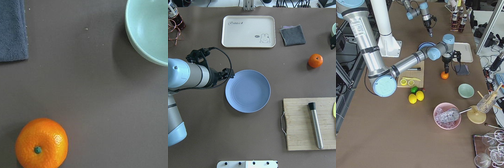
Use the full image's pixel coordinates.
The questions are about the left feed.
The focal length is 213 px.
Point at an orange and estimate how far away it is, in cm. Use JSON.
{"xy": [42, 146], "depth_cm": 26.9}
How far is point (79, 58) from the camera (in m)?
0.331
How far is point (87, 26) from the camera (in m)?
0.336
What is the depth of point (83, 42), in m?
0.334
